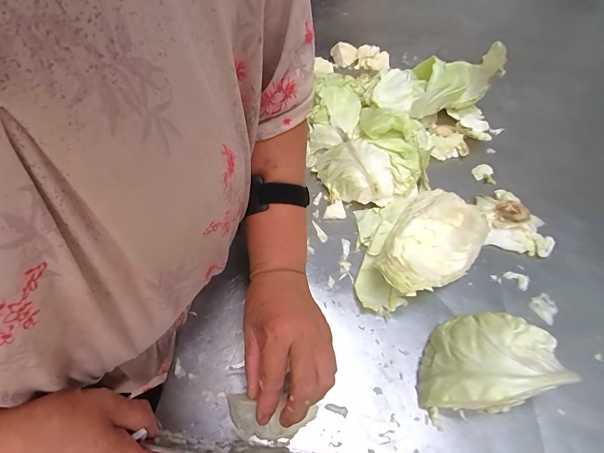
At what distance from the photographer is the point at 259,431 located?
0.313 m

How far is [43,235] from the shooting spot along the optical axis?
14.3cm

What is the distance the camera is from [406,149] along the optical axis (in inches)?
18.95

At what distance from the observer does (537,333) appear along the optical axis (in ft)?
1.140

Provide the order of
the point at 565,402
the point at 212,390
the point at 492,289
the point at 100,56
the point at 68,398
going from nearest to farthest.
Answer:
the point at 100,56
the point at 68,398
the point at 212,390
the point at 565,402
the point at 492,289

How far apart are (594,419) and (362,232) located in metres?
0.291

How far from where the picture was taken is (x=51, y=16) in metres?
0.109

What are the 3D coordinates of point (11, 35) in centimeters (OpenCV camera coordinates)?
(-9.4, -6.1, 10.2)

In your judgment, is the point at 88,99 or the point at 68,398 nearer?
the point at 88,99

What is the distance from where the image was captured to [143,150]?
6.12 inches

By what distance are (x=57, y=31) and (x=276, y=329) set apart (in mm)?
240

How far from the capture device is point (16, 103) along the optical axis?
110mm

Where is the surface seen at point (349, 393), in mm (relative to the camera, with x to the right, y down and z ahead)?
(47, 170, 354)

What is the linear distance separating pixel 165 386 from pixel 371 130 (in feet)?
1.306

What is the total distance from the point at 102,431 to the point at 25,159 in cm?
18.2

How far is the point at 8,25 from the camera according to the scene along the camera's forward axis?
0.100 metres

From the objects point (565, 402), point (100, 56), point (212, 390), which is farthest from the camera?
point (565, 402)

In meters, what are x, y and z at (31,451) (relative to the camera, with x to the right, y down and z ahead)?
(-0.161, 0.134, 0.189)

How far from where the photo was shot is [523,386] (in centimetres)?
30.8

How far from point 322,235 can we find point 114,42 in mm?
344

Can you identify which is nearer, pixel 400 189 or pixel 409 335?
pixel 409 335

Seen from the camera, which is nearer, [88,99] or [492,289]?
[88,99]

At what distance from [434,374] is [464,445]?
0.070 meters
